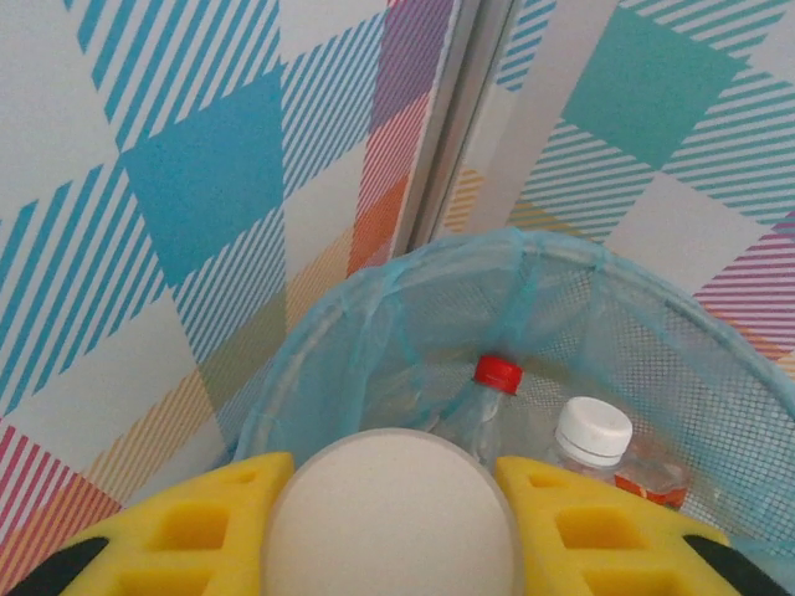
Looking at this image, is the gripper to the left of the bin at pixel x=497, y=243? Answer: yes
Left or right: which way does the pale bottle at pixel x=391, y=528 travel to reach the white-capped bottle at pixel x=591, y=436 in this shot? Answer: right
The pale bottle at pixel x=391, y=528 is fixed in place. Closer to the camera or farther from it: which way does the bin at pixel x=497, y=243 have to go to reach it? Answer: closer
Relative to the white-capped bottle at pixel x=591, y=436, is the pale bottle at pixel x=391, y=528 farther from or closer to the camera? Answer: closer
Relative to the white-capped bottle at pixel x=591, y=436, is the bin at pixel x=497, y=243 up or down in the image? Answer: up
